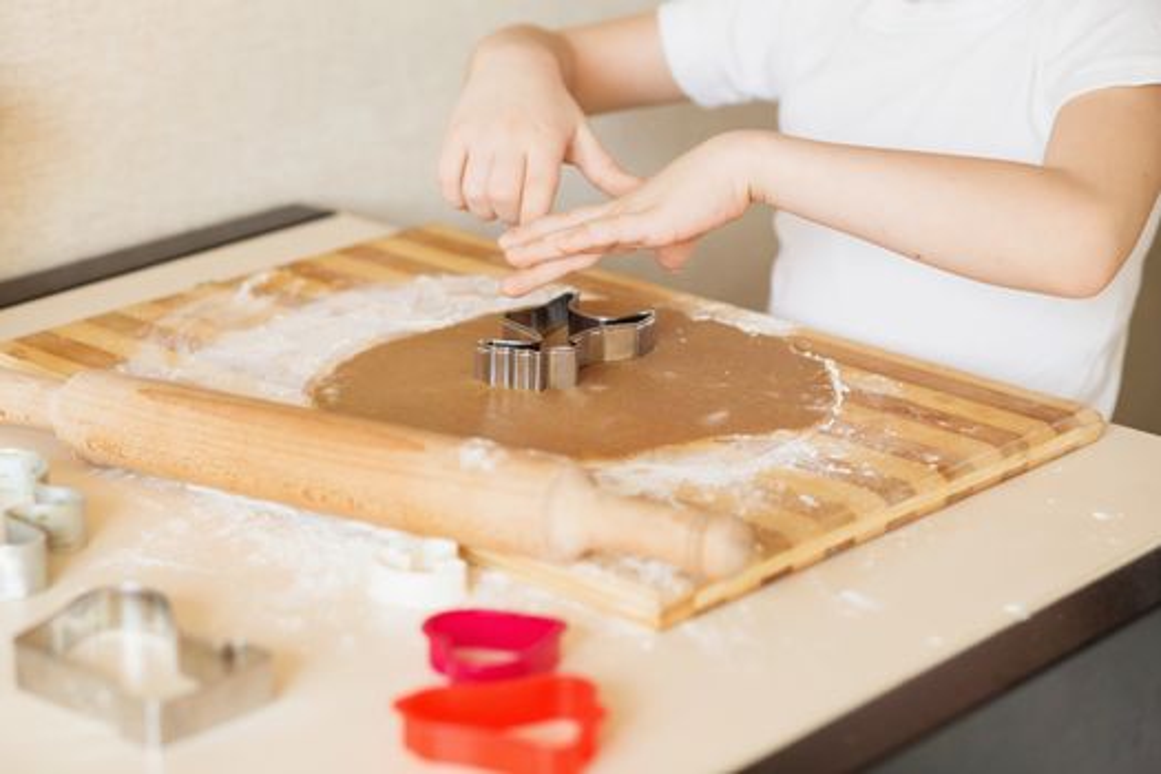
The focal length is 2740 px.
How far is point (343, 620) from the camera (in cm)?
108.5
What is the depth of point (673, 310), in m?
1.409
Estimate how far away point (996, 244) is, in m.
1.294
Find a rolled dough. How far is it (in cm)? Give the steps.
Location: (604, 396)
Edges: (312, 392), (830, 392)
Apparent size = 830 - 312 = 518 px
Actual size ≈ 24.1 cm
Distance from the camera = focal length · actual size / apparent size = 2740 · 24.1 / 518 = 127.5 cm
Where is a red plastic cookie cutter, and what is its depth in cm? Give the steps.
Location: (492, 635)
Edges: (430, 642), (558, 644)
Apparent size = √((558 - 430)² + (644 - 642)²) = 128 px
Actual size ≈ 5.0 cm
Distance from the camera = focal length · actual size / apparent size = 2740 · 5.0 / 128 = 107.0 cm
